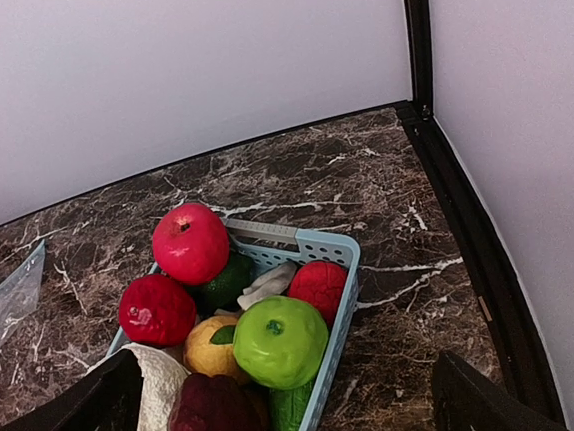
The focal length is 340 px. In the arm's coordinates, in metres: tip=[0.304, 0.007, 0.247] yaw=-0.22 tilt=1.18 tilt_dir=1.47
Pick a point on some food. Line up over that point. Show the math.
Food: at (189, 236)
Where the gripper would land: (357, 422)
Offset right in the image ≈ -0.124 m
Offset up in the image ≈ 0.152 m
Image right, in the arm's axes = (cos(yaw), sin(yaw)) = (cos(-0.22), sin(-0.22)) = (0.976, -0.218)
Image up, in the arm's axes = (-sin(yaw), cos(yaw)) = (0.218, 0.976)
Move = offset right * image right + offset up * image up = -0.124 * (0.976, -0.218) + 0.152 * (0.218, 0.976) = (-0.088, 0.175) m
Goal = tip + move = (0.304, 0.007) + (-0.088, 0.175) = (0.216, 0.182) m
Length of the move = sqrt((-0.088)^2 + 0.175^2) = 0.196 m
Lined up before the move (within 0.02 m)? 0.196 >= 0.02, so no
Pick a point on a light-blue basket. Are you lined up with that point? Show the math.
Light-blue basket: at (316, 245)
Where the gripper would land: (357, 422)
Offset right in the image ≈ -0.019 m
Offset up in the image ≈ 0.158 m
Image right, in the arm's axes = (cos(yaw), sin(yaw)) = (cos(-0.22), sin(-0.22)) = (0.976, -0.218)
Image up, in the arm's axes = (-sin(yaw), cos(yaw)) = (0.218, 0.976)
Move = offset right * image right + offset up * image up = -0.019 * (0.976, -0.218) + 0.158 * (0.218, 0.976) = (0.016, 0.158) m
Goal = tip + move = (0.304, 0.007) + (0.016, 0.158) = (0.320, 0.165) m
Length of the move = sqrt(0.016^2 + 0.158^2) = 0.159 m
Lined up (within 0.02 m)? 0.159 >= 0.02, so no
